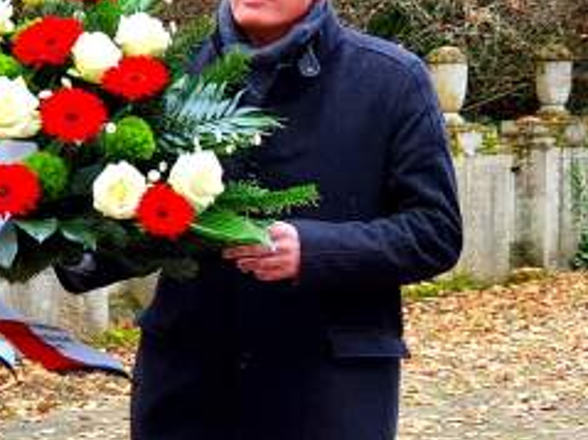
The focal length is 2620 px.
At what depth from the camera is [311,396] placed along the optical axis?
4.93 m

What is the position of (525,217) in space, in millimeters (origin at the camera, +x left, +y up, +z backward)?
(-1792, 20, -20269)

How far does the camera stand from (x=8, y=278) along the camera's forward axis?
16.0 ft

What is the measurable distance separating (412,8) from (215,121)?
15.9 meters

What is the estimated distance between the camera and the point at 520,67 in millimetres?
21494

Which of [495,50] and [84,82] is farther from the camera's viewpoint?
[495,50]

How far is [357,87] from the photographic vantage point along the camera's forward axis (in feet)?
16.4

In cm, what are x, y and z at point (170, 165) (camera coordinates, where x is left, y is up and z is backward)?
(22, 10, -478)

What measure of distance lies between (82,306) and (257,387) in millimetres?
10428

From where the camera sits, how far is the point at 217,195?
15.4ft

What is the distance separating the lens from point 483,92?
847 inches

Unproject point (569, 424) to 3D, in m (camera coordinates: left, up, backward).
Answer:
(-1.31, -0.97, -12.37)

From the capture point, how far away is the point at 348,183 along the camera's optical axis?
500 centimetres

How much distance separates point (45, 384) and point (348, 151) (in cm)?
866

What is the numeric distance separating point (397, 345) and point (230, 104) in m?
0.61

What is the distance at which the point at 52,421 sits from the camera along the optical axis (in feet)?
40.5

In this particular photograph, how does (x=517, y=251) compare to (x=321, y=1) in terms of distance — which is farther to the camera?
(x=517, y=251)

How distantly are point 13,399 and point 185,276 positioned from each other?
837cm

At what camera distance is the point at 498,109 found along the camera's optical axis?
71.6ft

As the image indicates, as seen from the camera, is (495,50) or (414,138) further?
(495,50)

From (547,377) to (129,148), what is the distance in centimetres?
969
